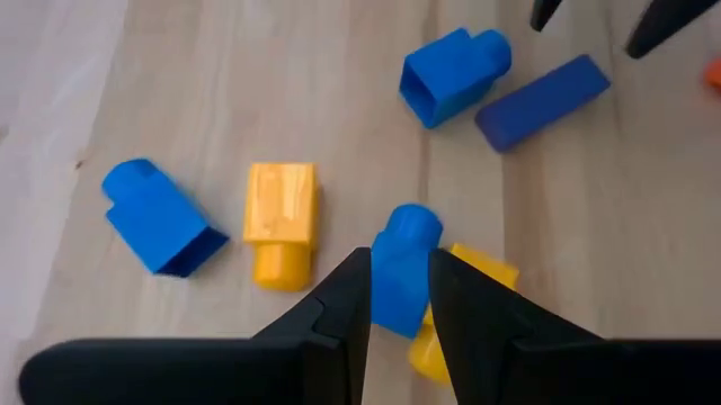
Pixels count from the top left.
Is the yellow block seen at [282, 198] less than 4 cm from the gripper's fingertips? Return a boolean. False
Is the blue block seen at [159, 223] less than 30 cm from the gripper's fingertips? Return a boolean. True
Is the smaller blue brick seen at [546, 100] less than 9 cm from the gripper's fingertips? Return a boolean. False
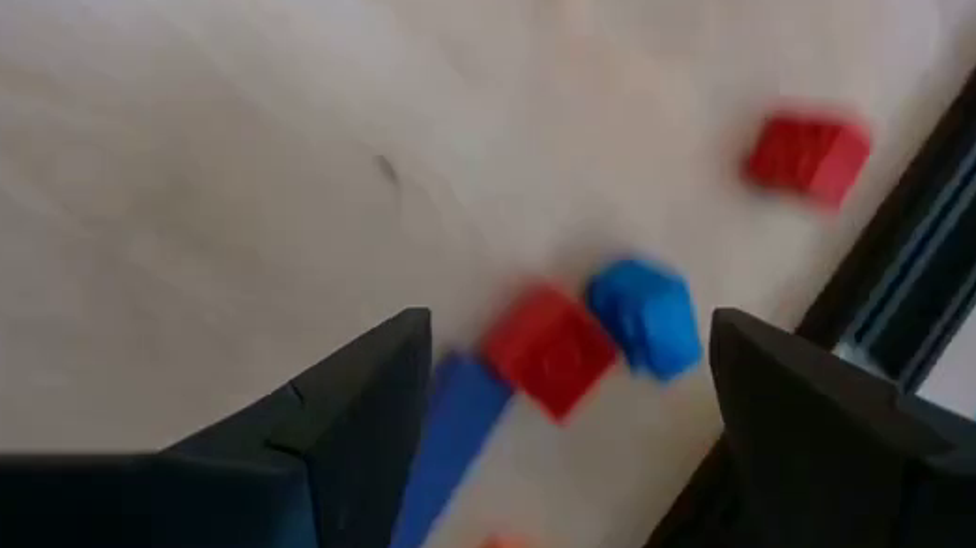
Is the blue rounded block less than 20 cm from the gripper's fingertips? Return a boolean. True
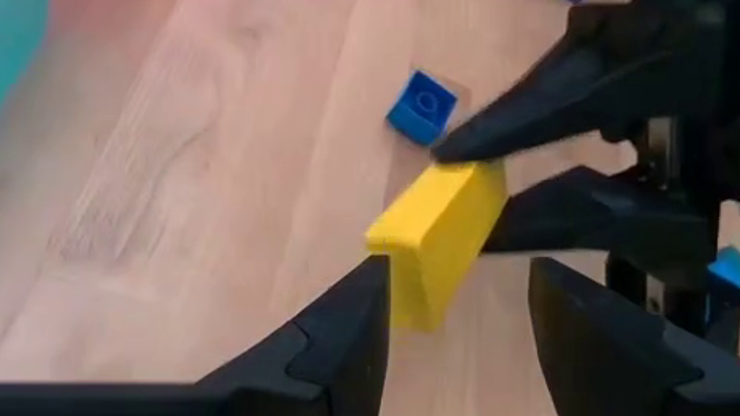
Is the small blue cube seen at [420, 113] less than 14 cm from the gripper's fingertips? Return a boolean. False
